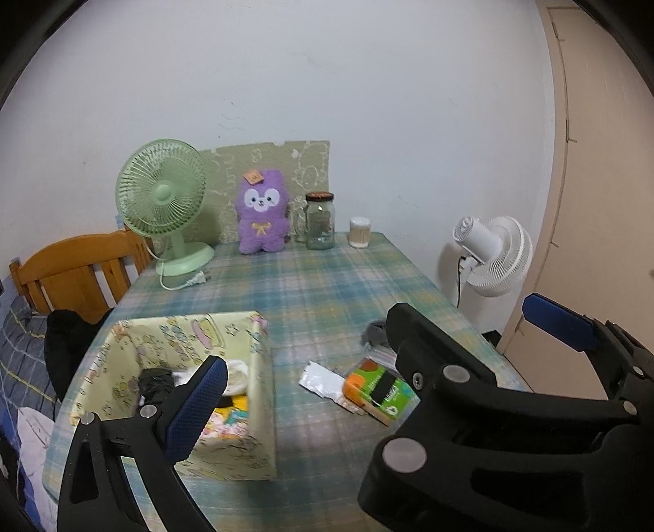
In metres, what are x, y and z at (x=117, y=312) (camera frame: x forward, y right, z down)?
(0.396, -0.456, 0.055)

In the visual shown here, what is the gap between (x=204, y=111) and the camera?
489 millimetres

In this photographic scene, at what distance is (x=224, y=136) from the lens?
21.36 inches

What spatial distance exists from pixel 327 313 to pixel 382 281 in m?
0.15

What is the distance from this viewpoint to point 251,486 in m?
0.18

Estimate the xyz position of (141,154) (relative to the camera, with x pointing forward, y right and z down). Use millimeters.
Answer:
(342, -374, -261)

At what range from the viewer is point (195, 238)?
666mm

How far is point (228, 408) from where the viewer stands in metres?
0.22

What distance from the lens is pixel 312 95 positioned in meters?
0.53

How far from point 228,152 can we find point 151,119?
10.84 inches

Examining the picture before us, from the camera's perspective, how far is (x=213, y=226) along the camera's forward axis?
0.66 m

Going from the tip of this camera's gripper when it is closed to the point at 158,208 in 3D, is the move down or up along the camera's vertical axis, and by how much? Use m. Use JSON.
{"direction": "up", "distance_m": 0.195}

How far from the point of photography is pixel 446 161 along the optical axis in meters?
0.70

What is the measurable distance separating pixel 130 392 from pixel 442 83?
1.04m

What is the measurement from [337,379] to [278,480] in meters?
0.14

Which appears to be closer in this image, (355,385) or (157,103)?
(355,385)

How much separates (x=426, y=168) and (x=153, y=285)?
0.85 m

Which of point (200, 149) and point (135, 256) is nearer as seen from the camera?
point (200, 149)

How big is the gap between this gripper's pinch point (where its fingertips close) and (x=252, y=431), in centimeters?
8.5

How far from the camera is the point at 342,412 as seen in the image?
26.2 cm

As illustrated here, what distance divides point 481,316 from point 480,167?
0.78 m

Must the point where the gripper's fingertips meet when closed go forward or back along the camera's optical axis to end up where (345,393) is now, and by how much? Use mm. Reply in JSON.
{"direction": "forward", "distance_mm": 131}

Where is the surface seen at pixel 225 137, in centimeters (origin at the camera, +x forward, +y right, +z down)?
(54.4, -27.8, -39.8)

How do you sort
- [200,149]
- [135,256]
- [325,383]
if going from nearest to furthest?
[325,383] → [200,149] → [135,256]

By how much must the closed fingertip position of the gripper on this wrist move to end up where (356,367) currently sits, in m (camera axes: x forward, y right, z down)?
(0.166, 0.033, 0.065)

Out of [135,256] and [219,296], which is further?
[135,256]

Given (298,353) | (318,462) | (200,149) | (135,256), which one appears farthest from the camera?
(135,256)
